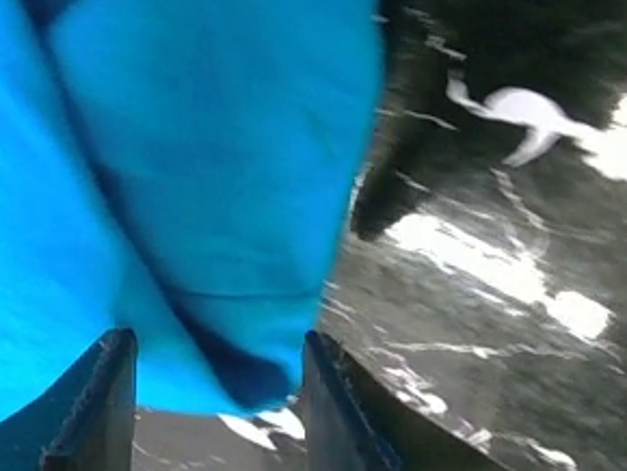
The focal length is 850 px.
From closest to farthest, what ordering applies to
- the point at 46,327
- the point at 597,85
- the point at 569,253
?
the point at 597,85 < the point at 569,253 < the point at 46,327

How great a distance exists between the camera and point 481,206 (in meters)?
0.143

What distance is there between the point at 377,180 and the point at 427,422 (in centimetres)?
5.3

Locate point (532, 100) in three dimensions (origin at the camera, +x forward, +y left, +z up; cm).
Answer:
(12.7, -3.2, 2.0)

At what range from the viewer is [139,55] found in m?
0.129

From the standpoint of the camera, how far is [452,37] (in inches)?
4.88

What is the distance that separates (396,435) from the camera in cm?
9.7

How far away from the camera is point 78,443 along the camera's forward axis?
92mm

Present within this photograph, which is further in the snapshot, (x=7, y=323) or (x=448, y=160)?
(x=7, y=323)

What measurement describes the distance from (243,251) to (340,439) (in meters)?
0.052

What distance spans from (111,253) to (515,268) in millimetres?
71

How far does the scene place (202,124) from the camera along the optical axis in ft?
0.443

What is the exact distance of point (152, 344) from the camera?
0.527ft

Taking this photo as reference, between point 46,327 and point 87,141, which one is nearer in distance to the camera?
point 87,141

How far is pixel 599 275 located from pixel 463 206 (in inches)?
1.00

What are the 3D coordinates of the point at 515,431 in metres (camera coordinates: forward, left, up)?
(0.179, -0.041, -0.040)

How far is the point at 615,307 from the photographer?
15.0cm

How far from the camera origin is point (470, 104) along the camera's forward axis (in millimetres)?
131

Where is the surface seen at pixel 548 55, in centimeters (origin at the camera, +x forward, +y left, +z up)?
(12.2, -3.2, 2.5)

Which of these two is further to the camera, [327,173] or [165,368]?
[165,368]

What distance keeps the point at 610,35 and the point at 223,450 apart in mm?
144

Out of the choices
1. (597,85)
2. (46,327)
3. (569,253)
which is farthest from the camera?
(46,327)
